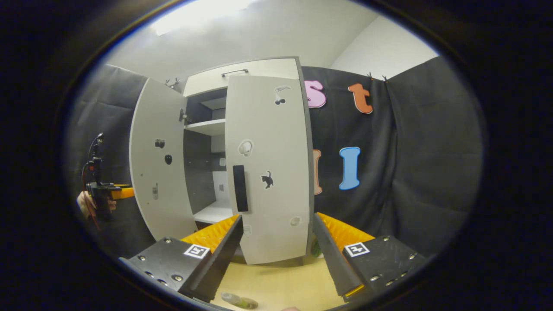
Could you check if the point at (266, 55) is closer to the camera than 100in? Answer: Yes.
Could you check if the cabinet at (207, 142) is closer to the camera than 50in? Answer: Yes.
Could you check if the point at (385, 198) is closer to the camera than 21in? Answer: No.
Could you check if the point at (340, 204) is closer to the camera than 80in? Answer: Yes.
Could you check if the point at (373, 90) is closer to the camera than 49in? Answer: Yes.
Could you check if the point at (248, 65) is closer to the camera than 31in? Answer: Yes.
